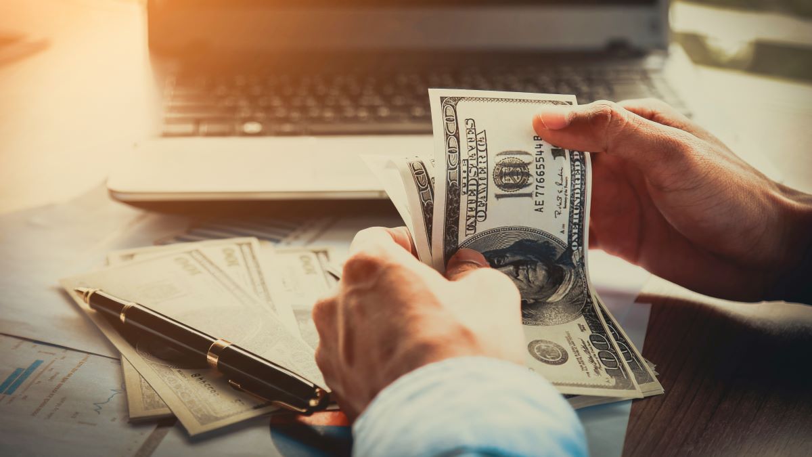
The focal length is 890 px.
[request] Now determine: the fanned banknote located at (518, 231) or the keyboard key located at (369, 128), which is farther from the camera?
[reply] The keyboard key, it's more distant.
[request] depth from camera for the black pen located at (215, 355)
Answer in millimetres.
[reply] It's about 379 millimetres away.
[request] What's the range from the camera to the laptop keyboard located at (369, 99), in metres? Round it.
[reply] It's 0.56 metres away.
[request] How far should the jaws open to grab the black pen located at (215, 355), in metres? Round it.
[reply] It's about 0.01 metres across.
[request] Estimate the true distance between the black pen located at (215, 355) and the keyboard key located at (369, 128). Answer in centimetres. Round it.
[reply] Around 20 centimetres.
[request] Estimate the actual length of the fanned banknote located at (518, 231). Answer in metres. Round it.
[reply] My estimate is 0.17 metres.
